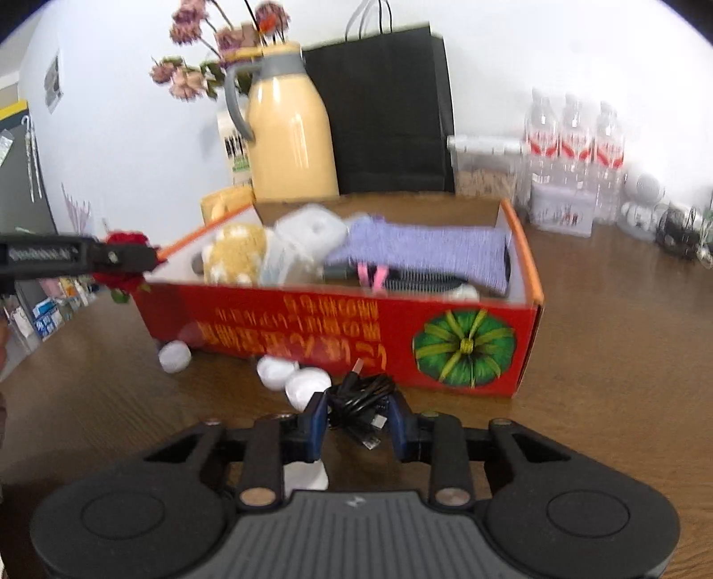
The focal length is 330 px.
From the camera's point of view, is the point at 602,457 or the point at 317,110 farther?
the point at 317,110

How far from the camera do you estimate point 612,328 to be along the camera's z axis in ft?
0.754

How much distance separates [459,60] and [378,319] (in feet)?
1.836

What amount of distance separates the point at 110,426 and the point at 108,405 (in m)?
0.027

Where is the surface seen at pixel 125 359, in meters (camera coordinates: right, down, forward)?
(-0.229, 0.038, 0.270)

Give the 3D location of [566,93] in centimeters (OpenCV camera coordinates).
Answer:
(36.2, -39.4, 38.2)

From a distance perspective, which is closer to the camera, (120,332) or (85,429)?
(85,429)

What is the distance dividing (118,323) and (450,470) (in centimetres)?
41.9

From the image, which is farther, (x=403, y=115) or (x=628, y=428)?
(x=403, y=115)

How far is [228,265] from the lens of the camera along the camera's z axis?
0.276 metres

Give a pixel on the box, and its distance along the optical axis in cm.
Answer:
(312,321), 19.9 cm

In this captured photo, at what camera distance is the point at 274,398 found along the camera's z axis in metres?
0.216

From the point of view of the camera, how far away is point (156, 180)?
0.937 meters

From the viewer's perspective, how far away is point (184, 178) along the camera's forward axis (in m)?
0.879

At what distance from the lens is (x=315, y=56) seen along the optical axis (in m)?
0.452

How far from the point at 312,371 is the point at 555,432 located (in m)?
0.161

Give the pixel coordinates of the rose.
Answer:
(127,238)

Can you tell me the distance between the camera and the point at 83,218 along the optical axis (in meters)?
1.350

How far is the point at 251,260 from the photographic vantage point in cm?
29.0
